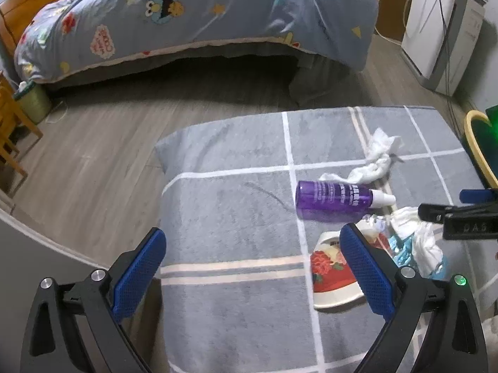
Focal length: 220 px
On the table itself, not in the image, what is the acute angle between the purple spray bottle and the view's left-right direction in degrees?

6

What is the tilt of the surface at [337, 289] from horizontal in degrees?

13

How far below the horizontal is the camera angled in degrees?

61

